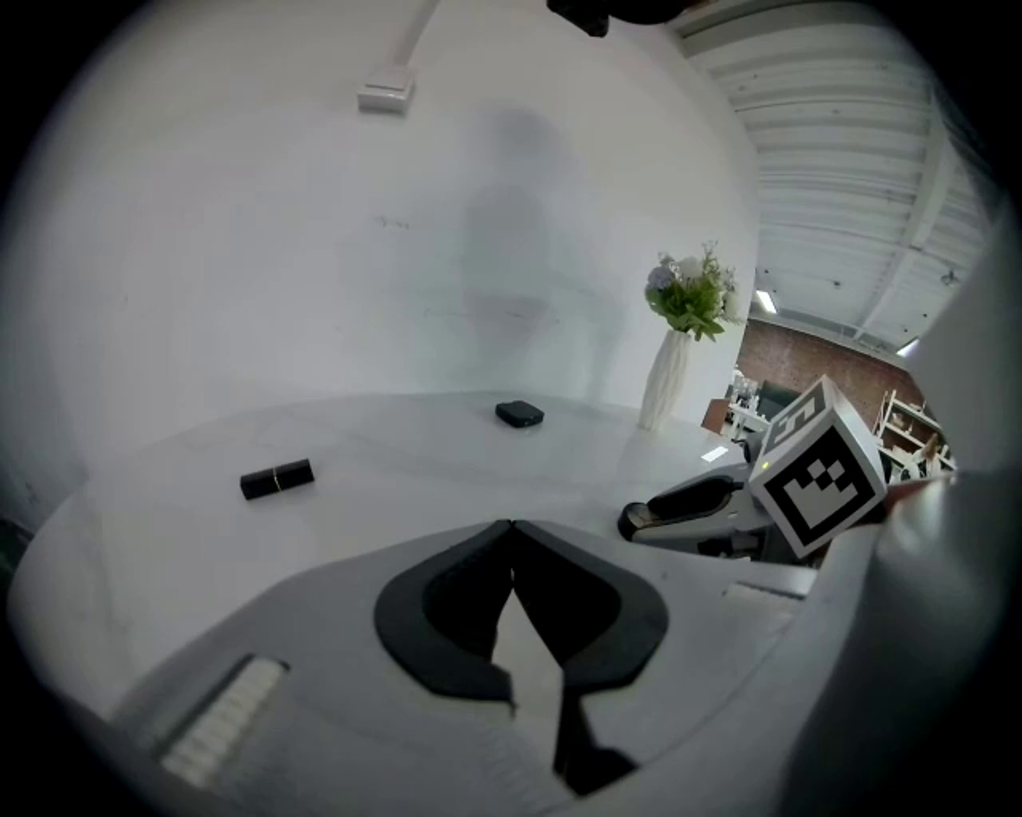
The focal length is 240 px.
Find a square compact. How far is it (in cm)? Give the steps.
Location: (519, 417)
Edge pixels: (495, 414), (543, 414)
Size in pixels = 543 - 495 = 48 px
True size ≈ 8.3 cm
Distance = focal length * true size / size in pixels = 240 * 8.3 / 48 = 41.5 cm
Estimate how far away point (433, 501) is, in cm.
22.0
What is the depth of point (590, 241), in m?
0.498
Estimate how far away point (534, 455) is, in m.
0.327
